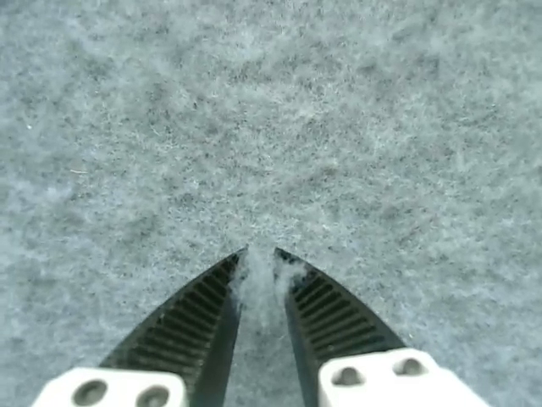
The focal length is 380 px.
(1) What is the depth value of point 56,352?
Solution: ~13.3 centimetres.
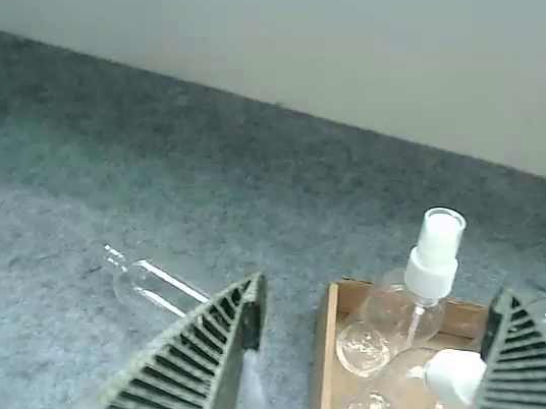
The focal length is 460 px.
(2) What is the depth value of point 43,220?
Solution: ~33.2 centimetres.
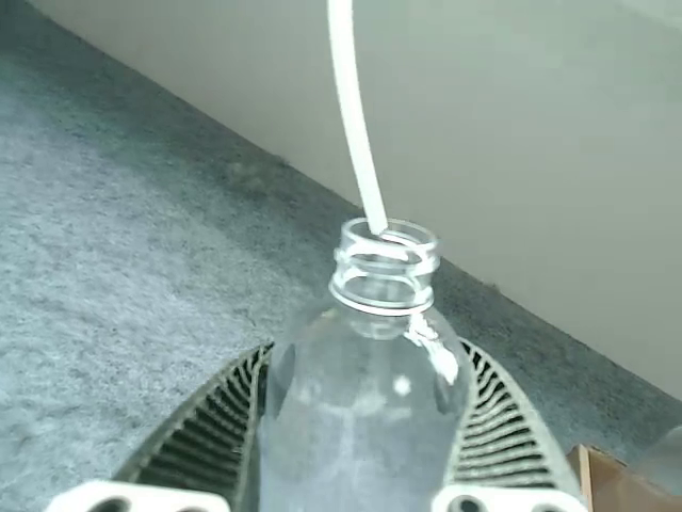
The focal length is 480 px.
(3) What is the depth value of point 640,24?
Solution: ~33.5 centimetres.
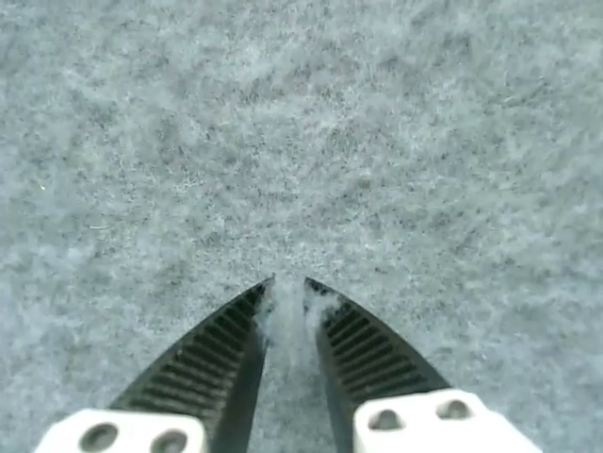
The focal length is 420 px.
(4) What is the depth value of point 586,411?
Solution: ~12.3 centimetres.
